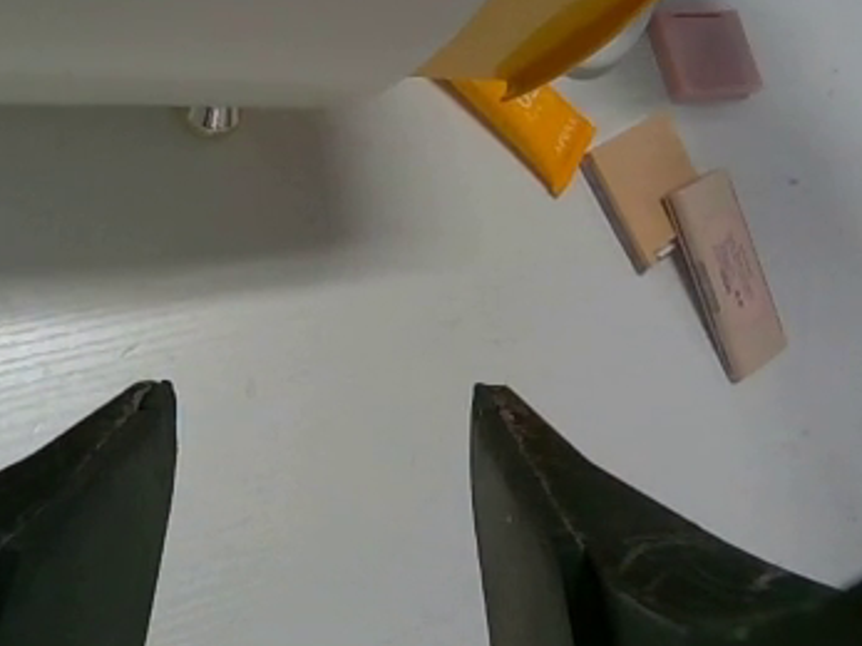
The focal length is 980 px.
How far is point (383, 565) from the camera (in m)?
0.39
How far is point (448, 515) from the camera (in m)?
0.41
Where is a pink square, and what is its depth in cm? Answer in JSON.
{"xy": [701, 48], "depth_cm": 56.0}
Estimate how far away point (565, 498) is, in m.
0.10
